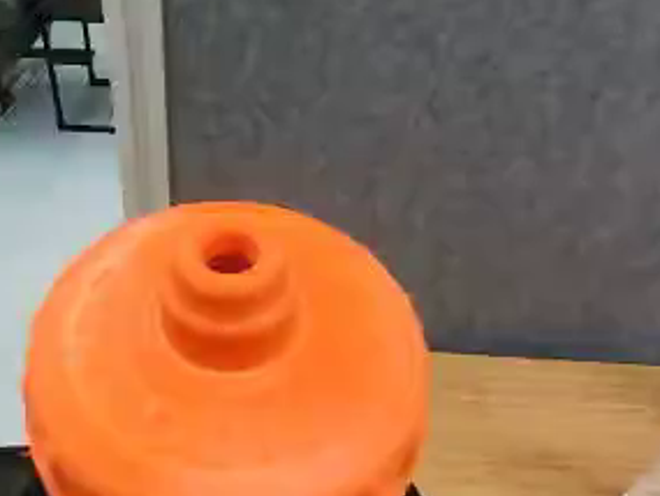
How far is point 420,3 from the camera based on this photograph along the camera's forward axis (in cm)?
48.2

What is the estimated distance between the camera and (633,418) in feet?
2.017

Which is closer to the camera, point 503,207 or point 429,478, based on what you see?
point 429,478

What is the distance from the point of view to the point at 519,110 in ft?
1.763

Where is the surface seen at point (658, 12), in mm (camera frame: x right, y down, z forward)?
(243, -172, 510)

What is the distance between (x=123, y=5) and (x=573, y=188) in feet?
1.411

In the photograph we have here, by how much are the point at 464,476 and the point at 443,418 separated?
0.225 feet

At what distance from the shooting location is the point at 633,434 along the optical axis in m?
0.596

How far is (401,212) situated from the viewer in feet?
1.892

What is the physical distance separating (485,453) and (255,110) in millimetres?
386

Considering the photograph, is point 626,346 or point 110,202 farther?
point 110,202

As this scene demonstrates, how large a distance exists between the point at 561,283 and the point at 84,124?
2.761m

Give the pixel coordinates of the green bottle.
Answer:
(232, 411)

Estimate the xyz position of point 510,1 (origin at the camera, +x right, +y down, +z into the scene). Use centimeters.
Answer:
(13.0, -18.1, 49.1)

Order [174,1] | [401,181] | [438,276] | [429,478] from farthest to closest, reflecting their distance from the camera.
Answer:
[438,276], [401,181], [429,478], [174,1]

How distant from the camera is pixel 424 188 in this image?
566mm

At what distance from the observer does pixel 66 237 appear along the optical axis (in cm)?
199.1

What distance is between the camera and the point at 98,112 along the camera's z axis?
116.27 inches
